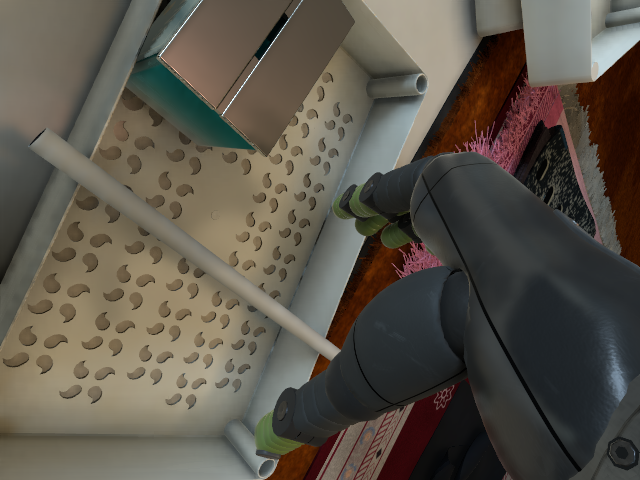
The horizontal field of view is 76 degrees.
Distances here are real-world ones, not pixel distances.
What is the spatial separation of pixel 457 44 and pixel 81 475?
20.19 inches

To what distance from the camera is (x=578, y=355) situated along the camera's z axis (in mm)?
67

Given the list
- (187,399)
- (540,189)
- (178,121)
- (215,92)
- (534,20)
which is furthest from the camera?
(540,189)

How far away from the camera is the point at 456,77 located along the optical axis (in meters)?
0.47

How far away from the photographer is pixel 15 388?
25.1 centimetres

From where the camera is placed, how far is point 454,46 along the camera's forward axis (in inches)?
17.82

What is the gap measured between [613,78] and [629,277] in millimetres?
882

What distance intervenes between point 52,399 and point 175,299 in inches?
3.84

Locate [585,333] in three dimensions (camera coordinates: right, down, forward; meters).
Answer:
(0.044, 0.016, 0.068)

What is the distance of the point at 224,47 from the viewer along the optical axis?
198 mm

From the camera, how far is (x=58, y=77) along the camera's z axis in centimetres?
23.4

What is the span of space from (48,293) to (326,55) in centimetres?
22.2

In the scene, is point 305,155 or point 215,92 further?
point 305,155

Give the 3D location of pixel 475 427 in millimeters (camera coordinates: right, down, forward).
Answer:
(255, 308, 667)

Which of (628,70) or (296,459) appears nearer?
(296,459)

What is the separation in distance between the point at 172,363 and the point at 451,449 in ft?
1.63

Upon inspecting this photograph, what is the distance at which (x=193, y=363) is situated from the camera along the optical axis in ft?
1.07

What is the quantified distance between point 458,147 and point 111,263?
1.287 feet

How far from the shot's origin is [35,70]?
22.7cm

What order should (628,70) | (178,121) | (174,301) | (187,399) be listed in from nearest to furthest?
(178,121) < (174,301) < (187,399) < (628,70)

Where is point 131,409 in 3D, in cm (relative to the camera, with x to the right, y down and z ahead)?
(-13.9, 12.5, 30.1)

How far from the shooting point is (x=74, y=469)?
247 mm

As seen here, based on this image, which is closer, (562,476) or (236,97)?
(562,476)
